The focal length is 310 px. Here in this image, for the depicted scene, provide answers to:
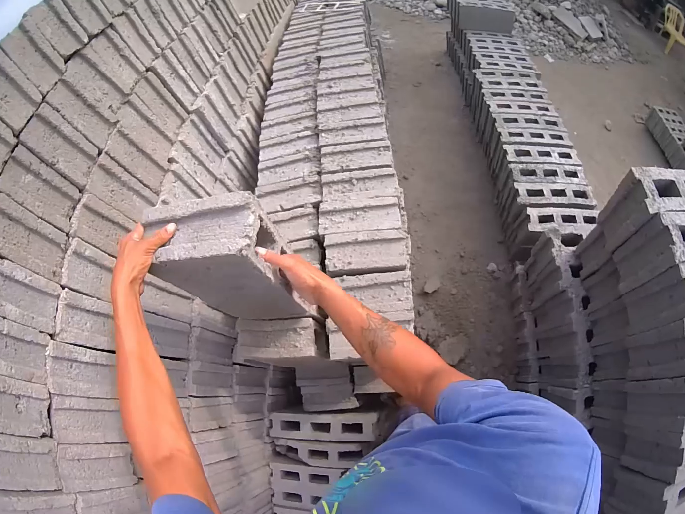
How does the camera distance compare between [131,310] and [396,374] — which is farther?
[396,374]

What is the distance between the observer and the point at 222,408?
81.4 cm

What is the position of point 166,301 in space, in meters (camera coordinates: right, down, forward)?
(-0.455, 0.109, 0.689)

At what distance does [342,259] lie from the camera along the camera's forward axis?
74.0 centimetres

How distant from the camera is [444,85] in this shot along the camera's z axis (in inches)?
74.17

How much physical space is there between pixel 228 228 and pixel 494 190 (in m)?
1.547

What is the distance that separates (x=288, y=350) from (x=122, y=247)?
465 mm

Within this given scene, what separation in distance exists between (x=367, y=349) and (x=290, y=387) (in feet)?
3.137

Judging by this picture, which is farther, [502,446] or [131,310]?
[131,310]

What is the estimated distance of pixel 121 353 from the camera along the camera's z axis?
0.967 ft

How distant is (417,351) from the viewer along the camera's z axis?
39.8cm

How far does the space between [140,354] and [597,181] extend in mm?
2335

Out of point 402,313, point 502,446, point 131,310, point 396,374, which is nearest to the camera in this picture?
point 502,446

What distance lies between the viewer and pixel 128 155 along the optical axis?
21.75 inches

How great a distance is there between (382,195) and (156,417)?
2.356 ft

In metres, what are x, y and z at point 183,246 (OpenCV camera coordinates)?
(-0.222, -0.017, 0.387)

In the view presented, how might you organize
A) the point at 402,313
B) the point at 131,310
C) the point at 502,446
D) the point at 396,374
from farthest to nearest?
1. the point at 402,313
2. the point at 396,374
3. the point at 131,310
4. the point at 502,446

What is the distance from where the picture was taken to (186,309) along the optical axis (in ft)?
2.469

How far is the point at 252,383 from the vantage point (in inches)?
39.65

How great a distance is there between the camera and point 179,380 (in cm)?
69.2

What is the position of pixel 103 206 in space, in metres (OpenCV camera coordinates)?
(-0.504, -0.115, 0.492)

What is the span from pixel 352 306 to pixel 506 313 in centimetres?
106.6
